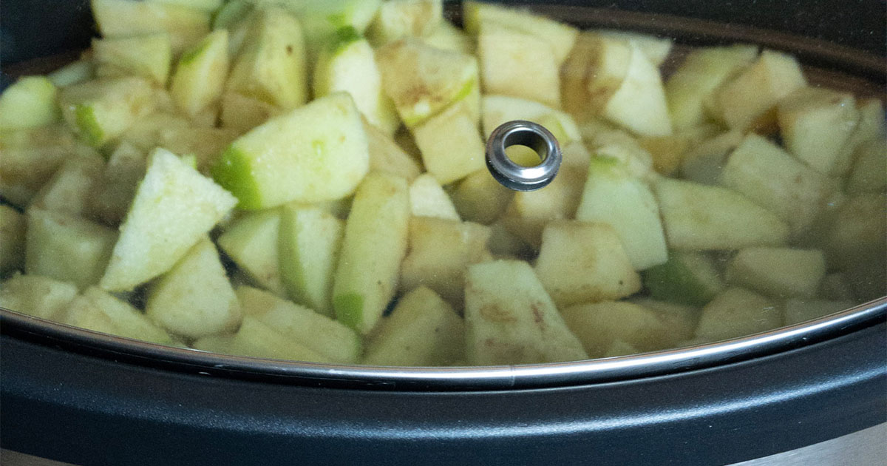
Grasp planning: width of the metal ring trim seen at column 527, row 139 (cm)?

Around 1.8 cm

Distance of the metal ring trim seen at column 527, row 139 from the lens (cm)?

Around 19.5 cm

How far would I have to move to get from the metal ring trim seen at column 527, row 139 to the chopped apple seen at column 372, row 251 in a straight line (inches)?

Around 1.9 in

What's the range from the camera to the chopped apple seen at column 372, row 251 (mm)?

Around 184 mm

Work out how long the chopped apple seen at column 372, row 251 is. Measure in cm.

Around 3.8 cm

